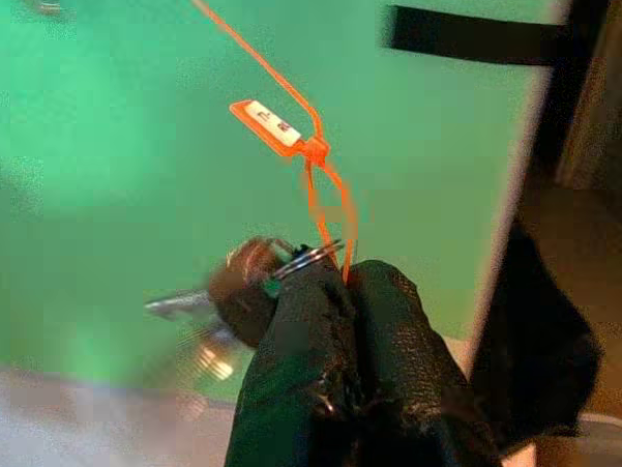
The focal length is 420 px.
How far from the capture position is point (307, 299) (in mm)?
72

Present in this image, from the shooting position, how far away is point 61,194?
264 millimetres

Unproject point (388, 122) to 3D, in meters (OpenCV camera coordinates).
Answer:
(0.038, -0.054, 0.205)

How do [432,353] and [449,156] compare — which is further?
[449,156]

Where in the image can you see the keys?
(237, 291)

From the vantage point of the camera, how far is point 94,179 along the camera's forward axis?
25.3 cm

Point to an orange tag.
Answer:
[277,122]

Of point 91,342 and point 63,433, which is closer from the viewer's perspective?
point 91,342

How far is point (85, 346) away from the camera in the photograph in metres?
0.339

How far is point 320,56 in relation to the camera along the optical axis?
195 millimetres

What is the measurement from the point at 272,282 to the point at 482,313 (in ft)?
0.642

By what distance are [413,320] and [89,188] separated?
0.246 m

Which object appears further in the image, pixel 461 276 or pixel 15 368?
pixel 15 368

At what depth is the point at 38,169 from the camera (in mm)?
257

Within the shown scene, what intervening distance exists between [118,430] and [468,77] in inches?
16.78

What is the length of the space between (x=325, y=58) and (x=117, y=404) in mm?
353

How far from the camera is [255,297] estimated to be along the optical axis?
0.109 metres

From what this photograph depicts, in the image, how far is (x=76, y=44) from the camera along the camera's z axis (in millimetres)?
212

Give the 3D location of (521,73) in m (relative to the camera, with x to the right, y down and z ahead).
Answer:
(0.094, -0.072, 0.186)
